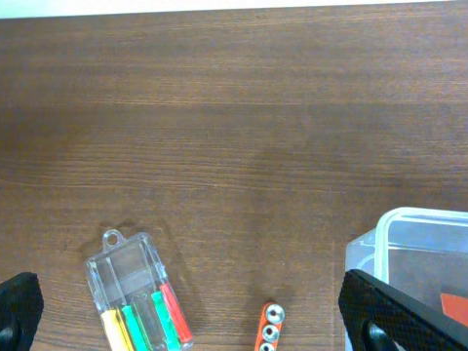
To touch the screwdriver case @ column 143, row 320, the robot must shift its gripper 1.8 inches left, 7.1 inches down and 5.4 inches forward.
